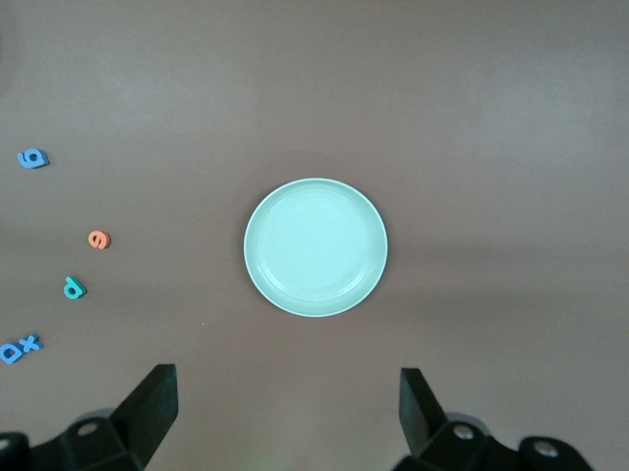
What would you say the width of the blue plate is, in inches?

7.8 inches

